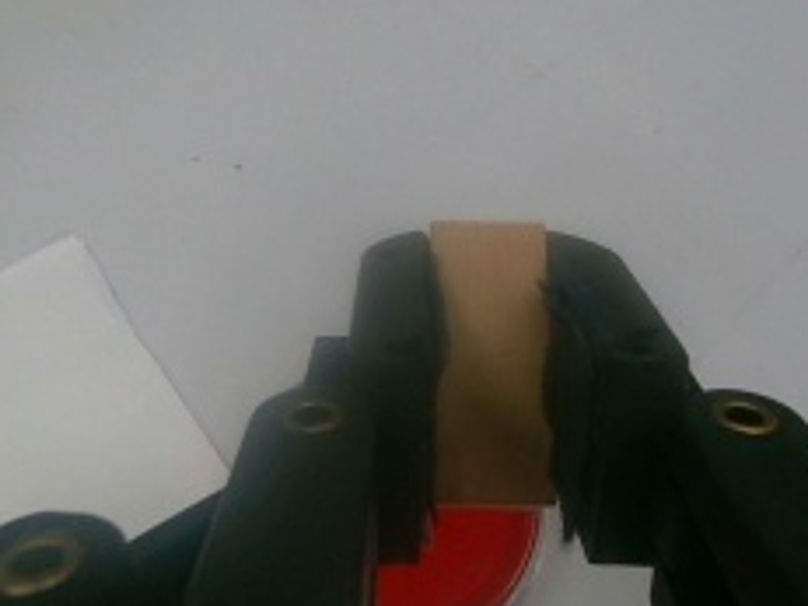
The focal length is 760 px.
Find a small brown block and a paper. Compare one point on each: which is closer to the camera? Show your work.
Small brown block: at (487, 253), depth ≈ 10.1 cm
Paper: at (5, 411), depth ≈ 21.3 cm
Depths: 10.1 < 21.3
Closer: small brown block
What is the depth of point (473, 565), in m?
0.182
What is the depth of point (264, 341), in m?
0.230
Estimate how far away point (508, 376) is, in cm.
9.7
